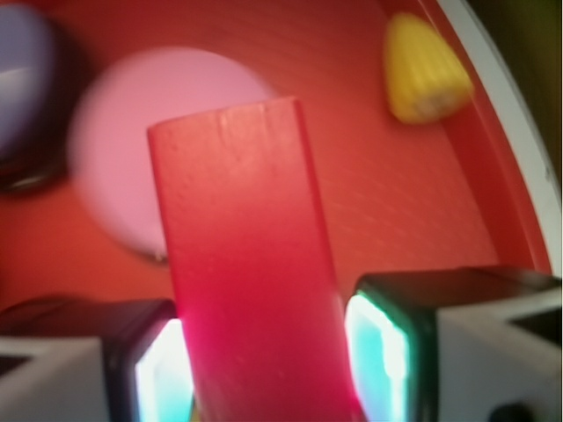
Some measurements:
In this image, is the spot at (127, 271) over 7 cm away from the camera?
Yes
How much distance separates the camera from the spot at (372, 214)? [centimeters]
About 14 cm from the camera.
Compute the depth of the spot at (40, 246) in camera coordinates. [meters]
It's roughly 0.13 m from the lens.
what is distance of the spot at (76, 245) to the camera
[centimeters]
Looks like 13 cm.
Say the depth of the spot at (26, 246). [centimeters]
That's 12 cm.
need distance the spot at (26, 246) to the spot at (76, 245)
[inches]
It comes to 1 in.
